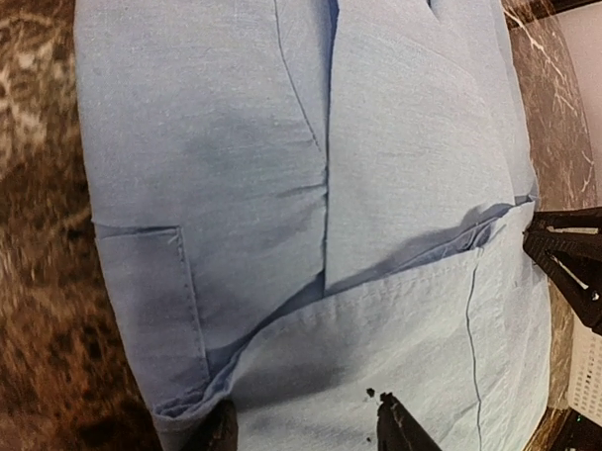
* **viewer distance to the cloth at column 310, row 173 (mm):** 103
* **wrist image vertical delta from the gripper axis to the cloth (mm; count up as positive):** 62
